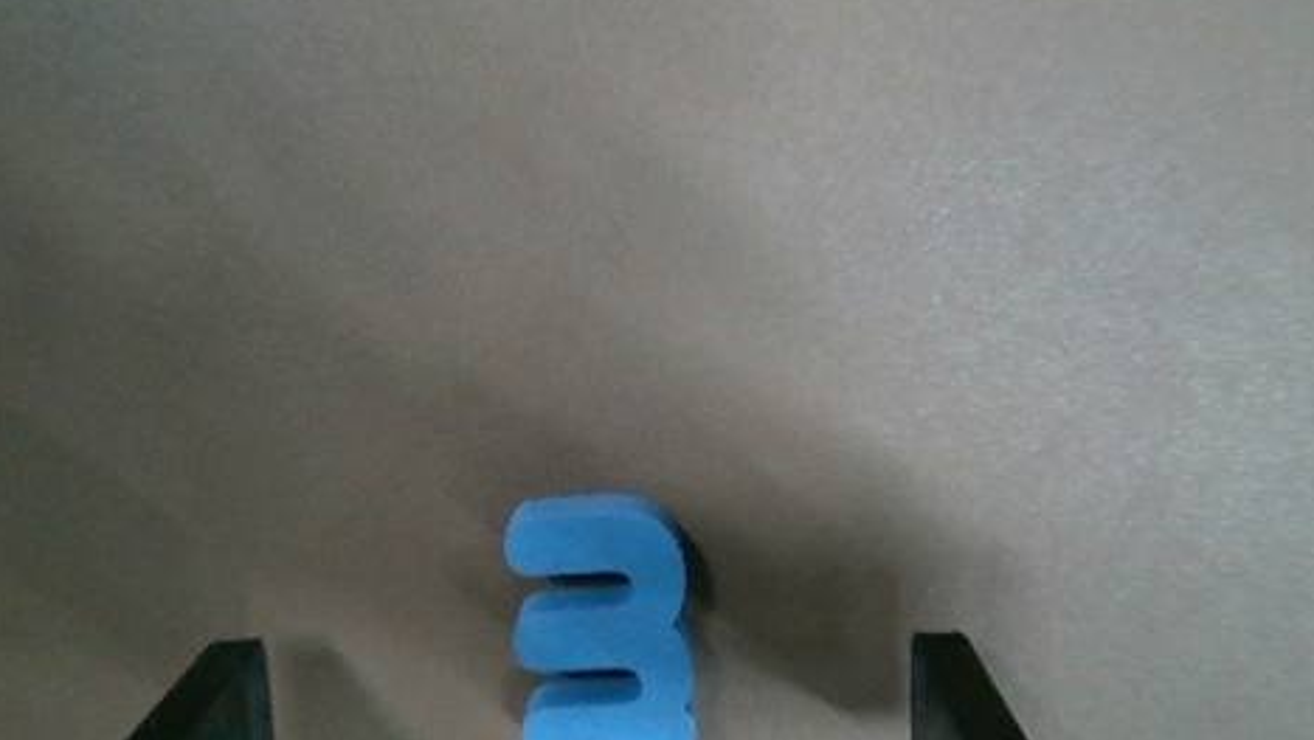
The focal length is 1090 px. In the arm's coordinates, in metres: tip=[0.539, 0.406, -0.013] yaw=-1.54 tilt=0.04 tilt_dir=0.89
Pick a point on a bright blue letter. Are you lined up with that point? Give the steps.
Bright blue letter: at (597, 631)
Spot straight below the gripper: (592, 651)
Offset right in the image: about 0.002 m
Offset up in the image: about 0.011 m
Image right, in the arm's axes = (cos(yaw), sin(yaw)) = (cos(-1.54), sin(-1.54)) = (0.031, -1.000)
Image up, in the arm's axes = (-sin(yaw), cos(yaw)) = (1.000, 0.031)
Move = offset right * image right + offset up * image up = 0.002 * (0.031, -1.000) + 0.011 * (1.000, 0.031) = (0.011, -0.002) m
Goal = tip + move = (0.539, 0.406) + (0.011, -0.002) = (0.550, 0.404) m
Length of the move = sqrt(0.011^2 + (-0.002)^2) = 0.011 m
Lined up (within 0.02 m)? 0.011 < 0.02, so yes
